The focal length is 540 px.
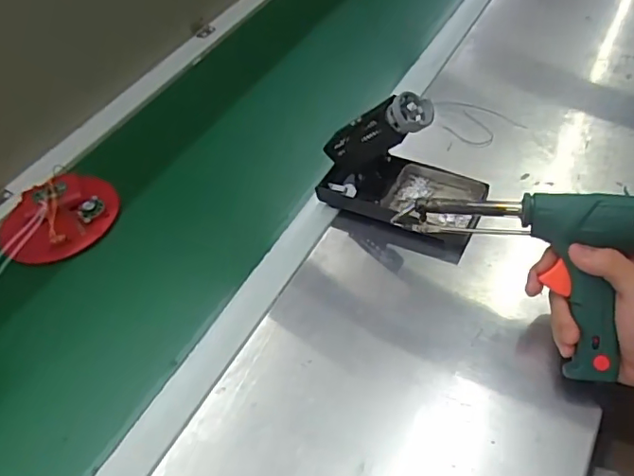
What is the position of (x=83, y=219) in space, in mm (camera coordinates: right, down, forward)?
(-250, -20, 641)

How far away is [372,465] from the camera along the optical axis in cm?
40.4

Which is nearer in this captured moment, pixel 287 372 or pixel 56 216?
pixel 287 372

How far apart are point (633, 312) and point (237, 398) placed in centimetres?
31.7

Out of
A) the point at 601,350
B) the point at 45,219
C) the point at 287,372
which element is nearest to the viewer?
the point at 601,350

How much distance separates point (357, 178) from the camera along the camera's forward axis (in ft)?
1.88

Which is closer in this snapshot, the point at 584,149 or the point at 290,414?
the point at 290,414

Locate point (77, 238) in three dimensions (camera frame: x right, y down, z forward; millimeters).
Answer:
(-252, 2, 628)

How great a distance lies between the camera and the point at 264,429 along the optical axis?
43.7 cm

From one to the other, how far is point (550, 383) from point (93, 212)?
508mm

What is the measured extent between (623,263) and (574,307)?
0.05 m

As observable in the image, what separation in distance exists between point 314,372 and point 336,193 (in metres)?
0.19

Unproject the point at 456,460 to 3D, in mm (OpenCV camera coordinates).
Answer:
(106, 168, 394)

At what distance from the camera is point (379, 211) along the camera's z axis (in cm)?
54.6

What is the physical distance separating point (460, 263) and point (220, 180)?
63.5 cm

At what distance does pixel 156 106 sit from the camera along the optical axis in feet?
3.11

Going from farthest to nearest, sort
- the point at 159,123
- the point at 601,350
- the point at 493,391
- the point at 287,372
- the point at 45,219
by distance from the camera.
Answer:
the point at 159,123 → the point at 45,219 → the point at 287,372 → the point at 493,391 → the point at 601,350

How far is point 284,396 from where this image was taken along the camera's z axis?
1.486ft

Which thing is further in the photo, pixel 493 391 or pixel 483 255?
pixel 483 255

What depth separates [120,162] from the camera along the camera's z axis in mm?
1012

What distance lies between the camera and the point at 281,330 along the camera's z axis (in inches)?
19.19

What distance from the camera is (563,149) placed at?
1.961ft

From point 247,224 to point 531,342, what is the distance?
74.1cm
